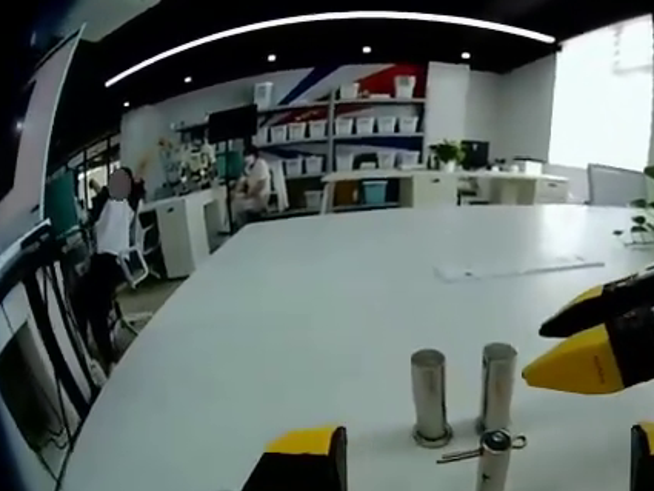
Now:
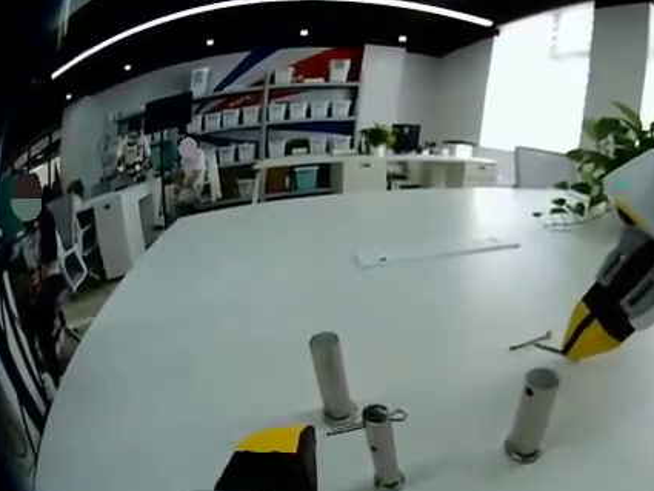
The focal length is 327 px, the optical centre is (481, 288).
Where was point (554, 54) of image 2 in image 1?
[618, 69]
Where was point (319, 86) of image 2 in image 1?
[385, 102]
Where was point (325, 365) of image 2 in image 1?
[426, 384]
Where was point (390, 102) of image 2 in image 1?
[457, 119]
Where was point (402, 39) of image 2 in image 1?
[465, 56]
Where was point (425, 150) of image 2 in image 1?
[494, 166]
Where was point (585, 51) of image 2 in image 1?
[648, 65]
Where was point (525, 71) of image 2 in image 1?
[590, 87]
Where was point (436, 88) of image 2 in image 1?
[502, 105]
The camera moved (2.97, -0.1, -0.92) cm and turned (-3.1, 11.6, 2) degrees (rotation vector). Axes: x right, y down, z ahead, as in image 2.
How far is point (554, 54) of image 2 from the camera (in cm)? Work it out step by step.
In image 1: (618, 69)
Lens distortion: too large to triangulate
Depth by eye: about 314.6 cm
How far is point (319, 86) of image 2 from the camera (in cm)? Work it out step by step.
In image 1: (385, 102)
Lens distortion: too large to triangulate
Depth by eye: about 398.5 cm
